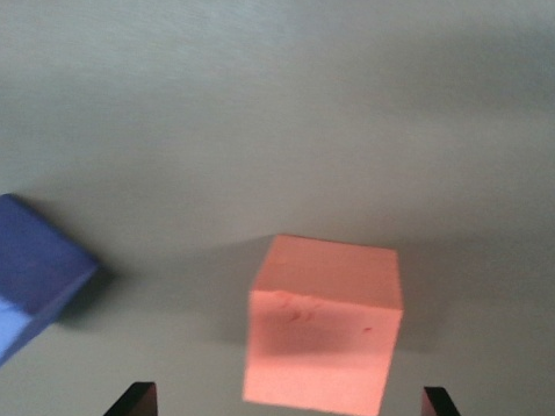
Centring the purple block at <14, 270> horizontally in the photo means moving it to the right.
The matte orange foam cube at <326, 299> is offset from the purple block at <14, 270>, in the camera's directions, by 0.151m to the right, 0.009m down and 0.033m back.
